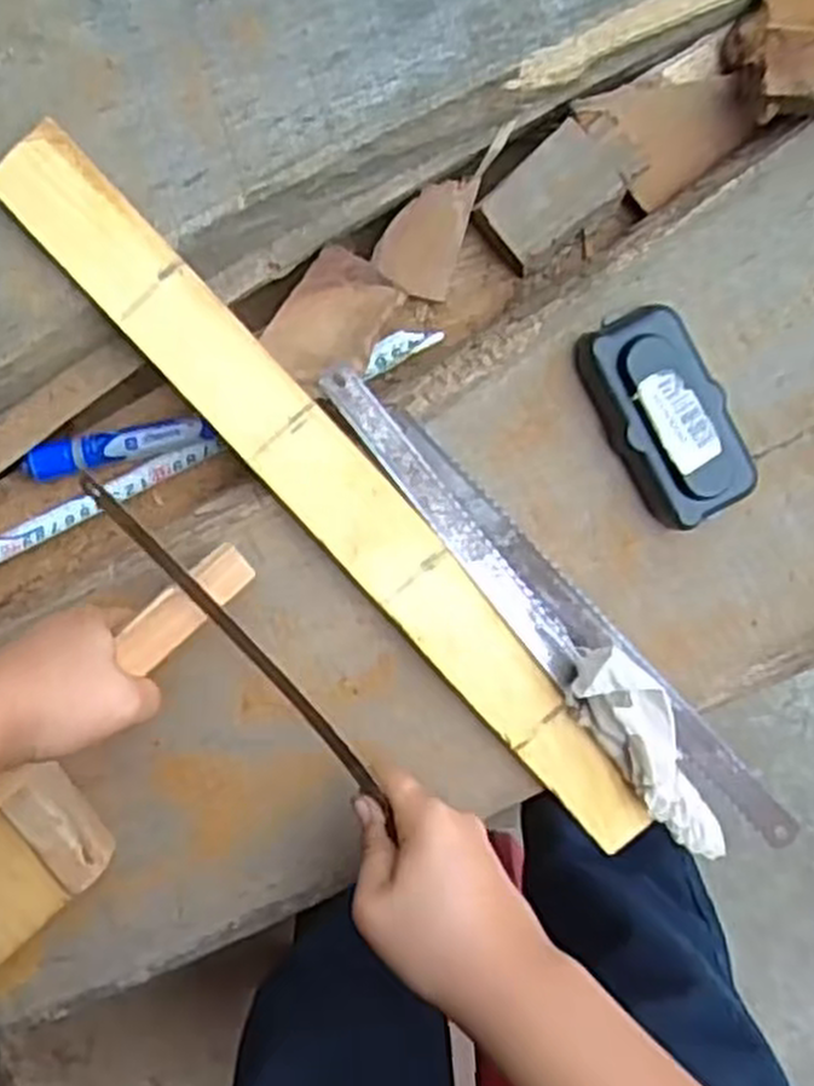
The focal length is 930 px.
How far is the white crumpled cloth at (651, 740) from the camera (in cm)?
46.1
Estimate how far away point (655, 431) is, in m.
0.436
